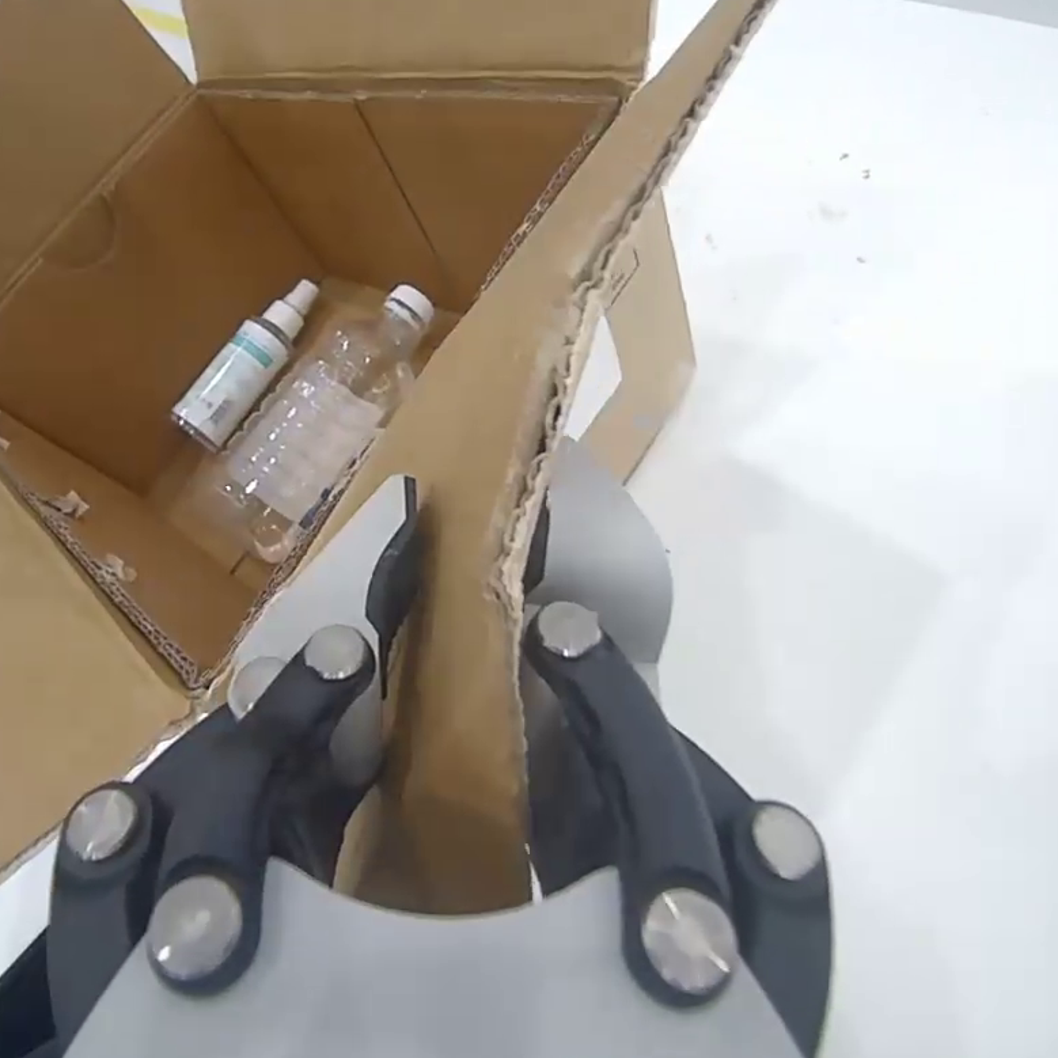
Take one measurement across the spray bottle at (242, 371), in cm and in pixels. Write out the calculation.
Physical size ≈ 13.3 cm
Edge pixels: (191, 435), (314, 284)
Size in pixels = √((314 − 191)² + (435 − 284)²) = 195 px
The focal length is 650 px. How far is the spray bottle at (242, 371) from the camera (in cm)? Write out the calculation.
Distance = focal length × physical size / size in pixels = 650 × 13.3 / 195 = 44.3 cm
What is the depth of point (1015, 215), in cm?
30.8
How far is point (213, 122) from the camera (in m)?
0.38
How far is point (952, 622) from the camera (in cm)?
24.6
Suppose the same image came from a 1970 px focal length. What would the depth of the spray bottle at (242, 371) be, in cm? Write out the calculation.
Distance = focal length × physical size / size in pixels = 1970 × 13.3 / 195 = 134.4 cm
